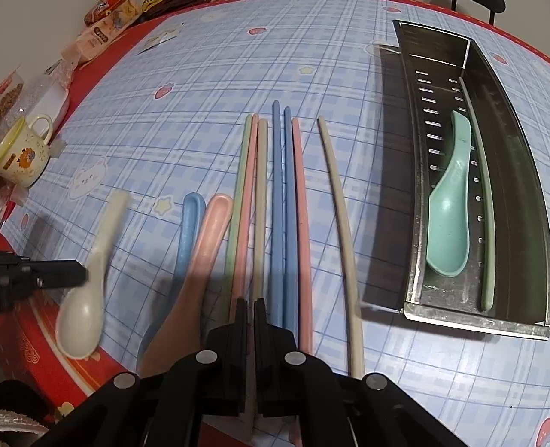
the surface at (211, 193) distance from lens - 0.19 m
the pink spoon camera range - 0.16 m
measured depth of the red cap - no red cap in view
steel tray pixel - (417, 210)
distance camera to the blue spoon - 0.17 m
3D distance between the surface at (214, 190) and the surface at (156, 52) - 0.36 m
